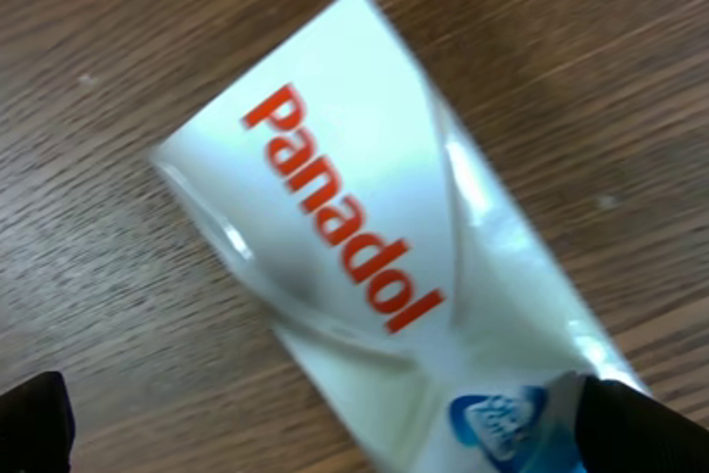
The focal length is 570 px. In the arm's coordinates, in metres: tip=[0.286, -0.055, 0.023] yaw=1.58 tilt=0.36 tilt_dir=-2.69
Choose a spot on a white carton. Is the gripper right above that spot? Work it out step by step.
White carton: at (358, 216)
Where the gripper would land: (345, 385)
Offset right in the image: about 0.001 m
Offset up in the image: about 0.031 m
Image right, in the arm's axes = (cos(yaw), sin(yaw)) = (cos(1.58), sin(1.58)) = (-0.009, 1.000)
Image up, in the arm's axes = (-sin(yaw), cos(yaw)) = (-1.000, -0.009)
Move = offset right * image right + offset up * image up = 0.001 * (-0.009, 1.000) + 0.031 * (-1.000, -0.009) = (-0.031, 0.001) m
Target = tip + move = (0.286, -0.055) + (-0.031, 0.001) = (0.255, -0.054) m
Distance to move = sqrt((-0.031)^2 + 0.001^2) = 0.031 m
Lined up (within 0.02 m)? 0.031 >= 0.02, so no
